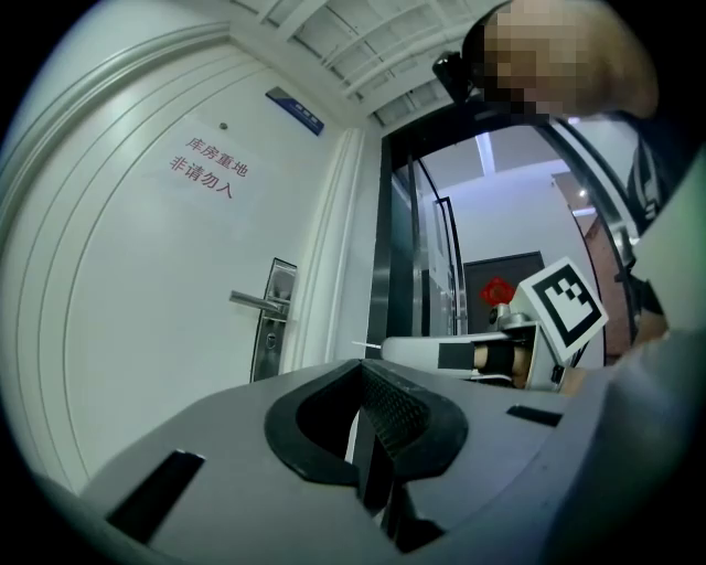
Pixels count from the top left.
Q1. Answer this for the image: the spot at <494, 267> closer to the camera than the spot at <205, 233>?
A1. No.

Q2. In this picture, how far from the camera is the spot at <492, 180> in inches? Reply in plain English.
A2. Depth: 121.9 inches.

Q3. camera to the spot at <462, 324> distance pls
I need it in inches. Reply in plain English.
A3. Roughly 45.0 inches.

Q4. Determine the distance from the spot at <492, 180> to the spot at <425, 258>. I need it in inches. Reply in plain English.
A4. The distance is about 183.8 inches.

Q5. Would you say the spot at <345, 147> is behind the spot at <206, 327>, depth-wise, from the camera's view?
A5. Yes.

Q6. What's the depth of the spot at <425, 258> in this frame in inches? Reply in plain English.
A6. Maybe 26.8 inches.

